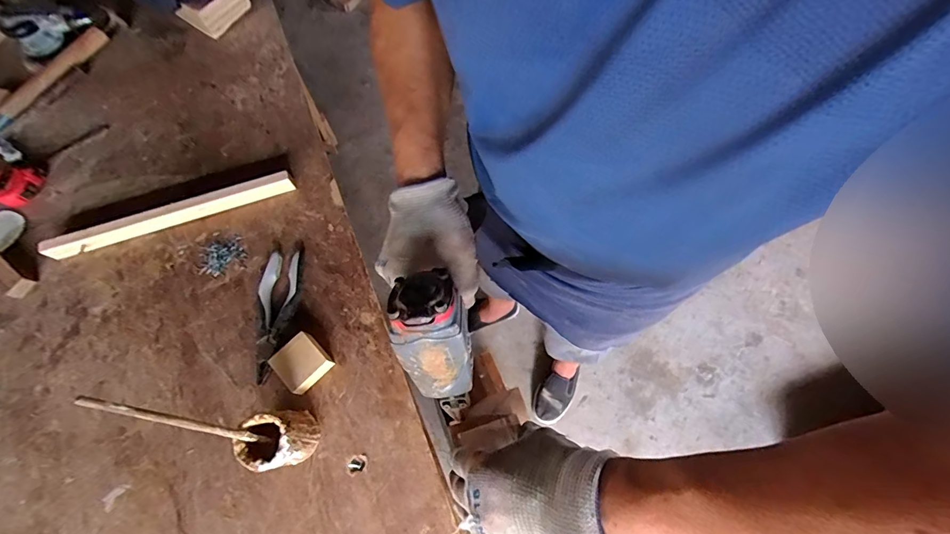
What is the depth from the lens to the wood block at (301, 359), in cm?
57.2
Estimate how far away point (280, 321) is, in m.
0.584
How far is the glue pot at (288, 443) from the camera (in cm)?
50.6
